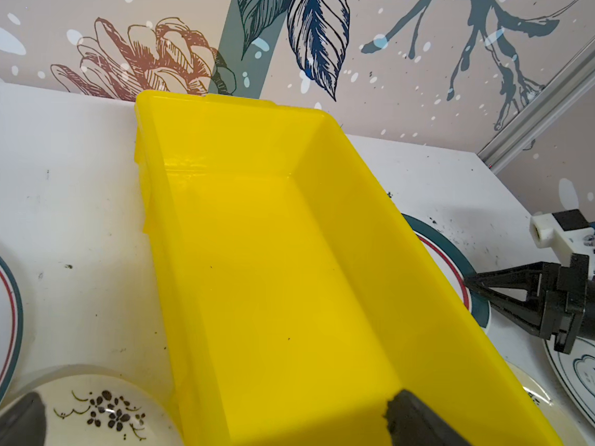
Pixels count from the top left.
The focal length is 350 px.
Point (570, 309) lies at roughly 41.4cm from the camera.
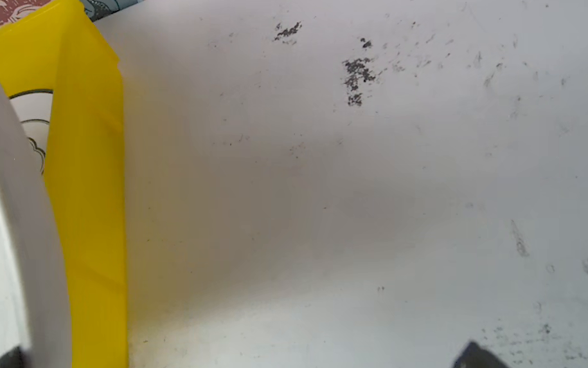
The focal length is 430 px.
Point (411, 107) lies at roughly 33.1cm from the camera.
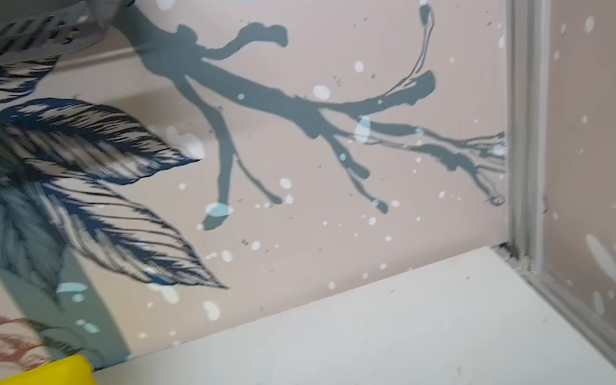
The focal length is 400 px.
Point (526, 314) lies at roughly 40.6cm from the camera.
